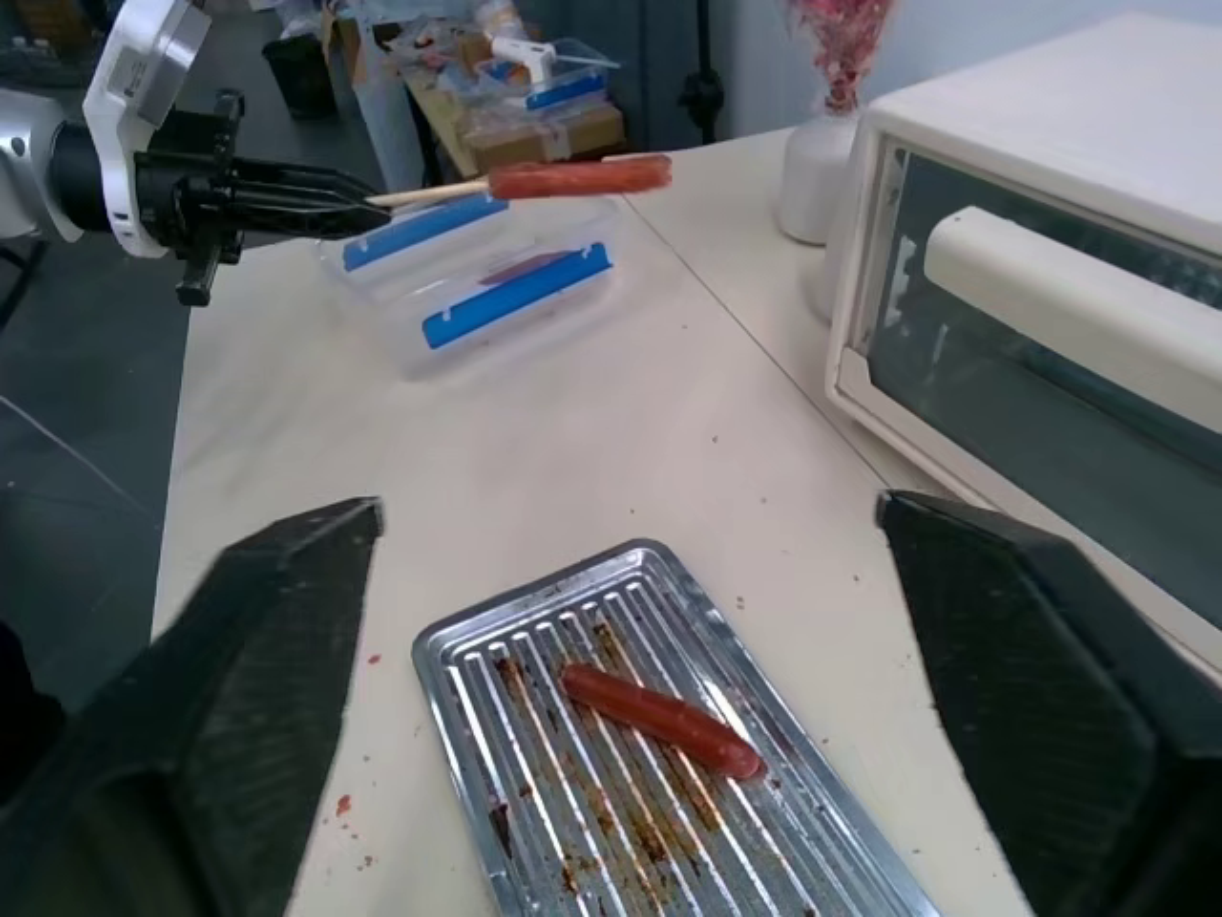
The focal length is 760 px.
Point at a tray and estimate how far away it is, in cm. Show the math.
Position in the image: (596, 820)
Edges: (482, 853), (796, 722)
Size in the image = √((796 - 482)² + (853 - 722)²) = 340 px
Physical size ≈ 13.3 cm
Depth = focal length × physical size / size in the image = 760 × 13.3 / 340 = 29.7 cm
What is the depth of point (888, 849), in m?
0.265
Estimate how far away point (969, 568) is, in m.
0.080
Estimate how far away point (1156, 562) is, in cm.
30.5
